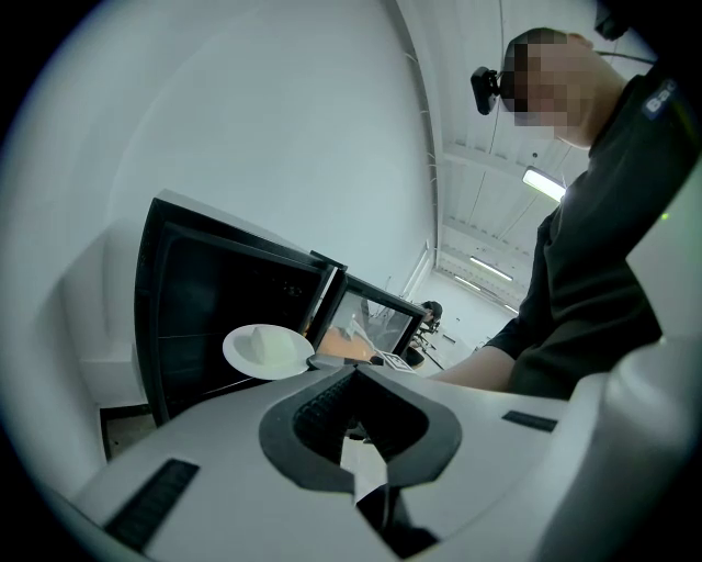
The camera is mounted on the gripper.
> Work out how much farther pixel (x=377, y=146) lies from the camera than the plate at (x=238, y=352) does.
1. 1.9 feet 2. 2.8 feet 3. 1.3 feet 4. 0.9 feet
2
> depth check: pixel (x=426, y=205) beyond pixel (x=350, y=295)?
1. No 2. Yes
2
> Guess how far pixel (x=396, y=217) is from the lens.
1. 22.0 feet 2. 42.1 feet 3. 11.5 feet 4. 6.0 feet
4
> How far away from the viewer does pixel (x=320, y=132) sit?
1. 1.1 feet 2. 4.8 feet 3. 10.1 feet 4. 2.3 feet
4
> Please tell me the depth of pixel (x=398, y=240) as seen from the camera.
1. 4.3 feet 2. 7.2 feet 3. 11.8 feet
2
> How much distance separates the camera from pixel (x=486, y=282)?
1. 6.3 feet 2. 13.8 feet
2
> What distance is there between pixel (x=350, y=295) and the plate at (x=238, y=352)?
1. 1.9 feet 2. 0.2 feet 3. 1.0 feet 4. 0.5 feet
3
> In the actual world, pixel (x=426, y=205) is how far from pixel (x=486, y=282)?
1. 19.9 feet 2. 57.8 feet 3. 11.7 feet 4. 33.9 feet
3
